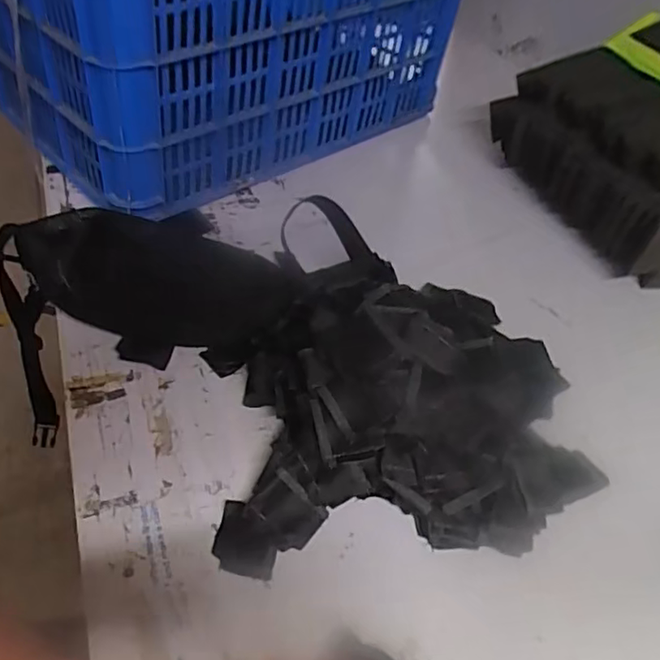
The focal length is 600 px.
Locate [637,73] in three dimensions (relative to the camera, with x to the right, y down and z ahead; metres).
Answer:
(0.359, -0.304, 0.765)

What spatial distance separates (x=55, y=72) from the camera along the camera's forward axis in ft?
2.17

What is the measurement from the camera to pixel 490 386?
0.48 m

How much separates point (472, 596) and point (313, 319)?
0.802ft

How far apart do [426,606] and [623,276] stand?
1.599 feet

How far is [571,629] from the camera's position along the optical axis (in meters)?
0.44

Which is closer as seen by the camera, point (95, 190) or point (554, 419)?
point (554, 419)

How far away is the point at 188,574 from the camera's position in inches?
16.74

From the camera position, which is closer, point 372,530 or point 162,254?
point 372,530

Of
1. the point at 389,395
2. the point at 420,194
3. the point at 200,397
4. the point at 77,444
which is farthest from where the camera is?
the point at 420,194

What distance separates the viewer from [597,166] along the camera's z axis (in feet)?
2.47

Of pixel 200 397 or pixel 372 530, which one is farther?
pixel 200 397

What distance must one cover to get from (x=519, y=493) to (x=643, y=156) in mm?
429

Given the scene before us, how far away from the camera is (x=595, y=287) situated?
0.73 metres

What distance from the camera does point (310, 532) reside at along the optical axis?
46.0 cm

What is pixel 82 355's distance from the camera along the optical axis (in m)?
0.56

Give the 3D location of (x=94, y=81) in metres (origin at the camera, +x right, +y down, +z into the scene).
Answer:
(-0.248, -0.260, 0.601)

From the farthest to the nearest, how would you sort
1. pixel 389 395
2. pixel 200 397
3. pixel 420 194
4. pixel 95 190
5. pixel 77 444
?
pixel 420 194, pixel 95 190, pixel 200 397, pixel 77 444, pixel 389 395

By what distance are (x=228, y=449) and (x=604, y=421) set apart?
13.88 inches

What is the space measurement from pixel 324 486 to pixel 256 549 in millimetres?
70

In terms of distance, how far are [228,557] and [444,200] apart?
0.56 m

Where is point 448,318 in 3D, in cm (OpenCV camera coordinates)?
(9.7, -0.9, 52.1)

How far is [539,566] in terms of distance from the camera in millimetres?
472
